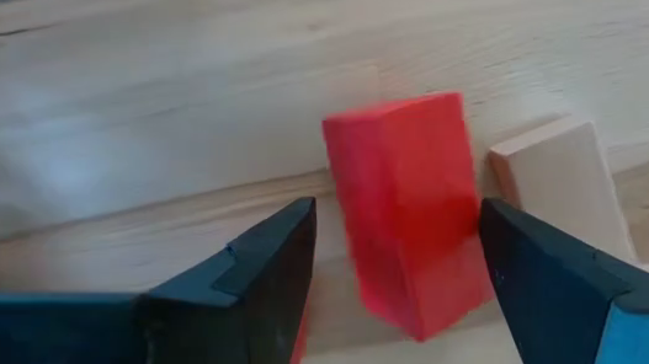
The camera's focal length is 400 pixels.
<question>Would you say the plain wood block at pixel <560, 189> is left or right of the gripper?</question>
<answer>Right.</answer>
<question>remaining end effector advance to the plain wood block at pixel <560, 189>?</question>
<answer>1.3 centimeters.</answer>
